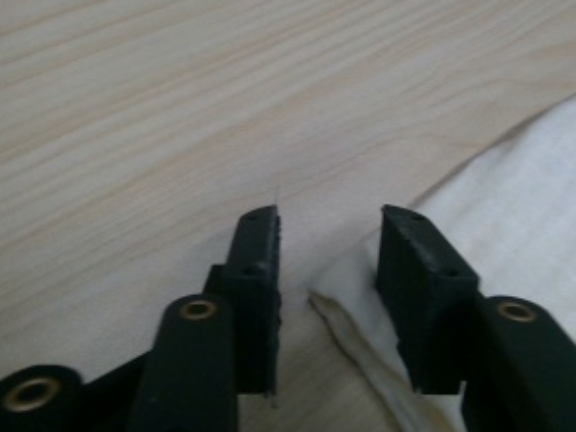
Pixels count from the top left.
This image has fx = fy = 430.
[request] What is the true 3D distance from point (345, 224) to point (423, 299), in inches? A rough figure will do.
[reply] Estimated: 2 in.
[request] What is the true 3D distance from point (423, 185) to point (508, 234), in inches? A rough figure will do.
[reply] Estimated: 1 in.
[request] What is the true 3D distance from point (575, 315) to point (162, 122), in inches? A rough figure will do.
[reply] Estimated: 5 in.
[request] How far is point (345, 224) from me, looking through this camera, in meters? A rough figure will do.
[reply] 0.12 m from the camera.
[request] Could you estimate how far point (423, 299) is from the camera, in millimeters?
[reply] 73 mm, roughly.
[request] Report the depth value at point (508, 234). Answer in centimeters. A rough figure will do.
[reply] Approximately 12 cm.
